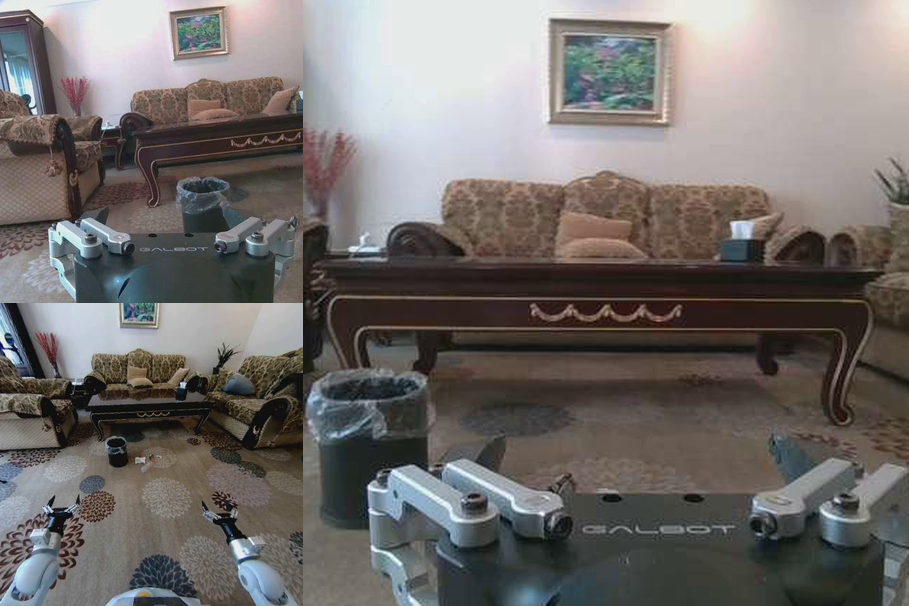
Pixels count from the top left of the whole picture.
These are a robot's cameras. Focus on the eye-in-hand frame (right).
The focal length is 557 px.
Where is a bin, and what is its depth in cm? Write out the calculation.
Location: (372, 442)
Edges: (319, 454), (428, 438)
Span in pixels = √((428 − 319)² + (454 − 438)²) = 110 px
Real span ≈ 20.8 cm
Depth = focal length × real span ÷ span in pixels = 557 × 20.8 ÷ 110 = 105.3 cm
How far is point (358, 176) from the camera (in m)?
3.621
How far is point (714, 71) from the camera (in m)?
3.639
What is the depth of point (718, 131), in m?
3.688
